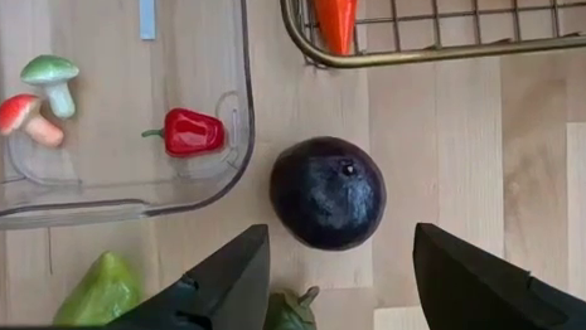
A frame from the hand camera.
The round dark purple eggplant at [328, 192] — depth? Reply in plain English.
Maybe 219 mm.
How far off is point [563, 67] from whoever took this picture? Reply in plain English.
The camera is 286 mm from point [563, 67].
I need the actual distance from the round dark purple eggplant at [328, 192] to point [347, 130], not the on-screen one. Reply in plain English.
Looks like 68 mm.
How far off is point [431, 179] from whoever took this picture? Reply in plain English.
I'd say 276 mm.
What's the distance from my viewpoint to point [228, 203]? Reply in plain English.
Depth: 265 mm.
